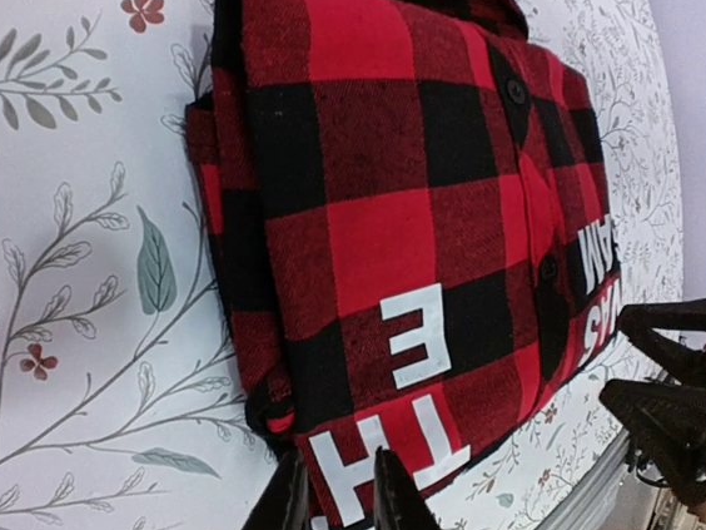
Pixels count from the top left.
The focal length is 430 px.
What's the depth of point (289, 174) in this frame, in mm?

Point (289, 174) sits about 121 mm away.

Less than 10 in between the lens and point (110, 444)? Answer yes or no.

yes

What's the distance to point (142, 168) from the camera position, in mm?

Close to 126 mm.

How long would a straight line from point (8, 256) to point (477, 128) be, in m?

0.172 m or so.

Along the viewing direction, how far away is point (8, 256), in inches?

Estimated at 4.0 in.

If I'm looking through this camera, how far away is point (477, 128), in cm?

Close to 15.7 cm.

